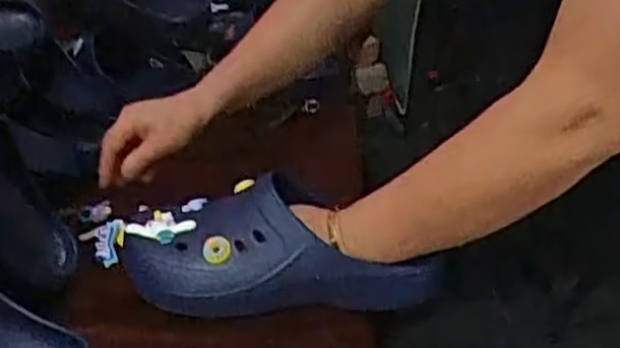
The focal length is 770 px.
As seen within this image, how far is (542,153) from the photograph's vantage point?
550 millimetres

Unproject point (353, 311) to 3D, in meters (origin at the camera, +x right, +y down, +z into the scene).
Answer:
(0.038, 0.122, 0.674)

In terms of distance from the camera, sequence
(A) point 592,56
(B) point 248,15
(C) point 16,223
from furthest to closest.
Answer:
(B) point 248,15
(C) point 16,223
(A) point 592,56

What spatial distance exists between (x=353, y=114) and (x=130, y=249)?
1.682 feet

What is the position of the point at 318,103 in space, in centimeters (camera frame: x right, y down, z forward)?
(1.1, -9.5, 104.4)

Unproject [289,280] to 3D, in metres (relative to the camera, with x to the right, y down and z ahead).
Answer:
(-0.018, 0.092, 0.660)

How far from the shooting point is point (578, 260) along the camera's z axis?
668 mm

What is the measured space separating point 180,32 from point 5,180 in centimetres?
53.2

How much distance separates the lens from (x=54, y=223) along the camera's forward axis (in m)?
0.75

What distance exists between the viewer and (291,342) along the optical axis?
64.3 centimetres

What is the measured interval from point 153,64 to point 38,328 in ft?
2.04

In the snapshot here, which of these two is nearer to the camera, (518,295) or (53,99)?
(518,295)

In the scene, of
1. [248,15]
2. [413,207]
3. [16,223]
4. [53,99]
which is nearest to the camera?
[413,207]

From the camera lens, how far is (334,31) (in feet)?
3.95

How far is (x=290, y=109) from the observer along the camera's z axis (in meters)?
0.98

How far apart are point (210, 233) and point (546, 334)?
314 mm

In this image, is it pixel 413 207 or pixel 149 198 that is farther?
pixel 149 198

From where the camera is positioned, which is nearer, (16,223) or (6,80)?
(16,223)

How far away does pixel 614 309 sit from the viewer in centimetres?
70.6

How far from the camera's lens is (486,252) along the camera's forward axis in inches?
25.80

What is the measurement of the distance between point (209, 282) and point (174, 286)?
0.04m

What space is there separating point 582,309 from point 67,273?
0.49 metres

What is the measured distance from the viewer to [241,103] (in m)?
0.89
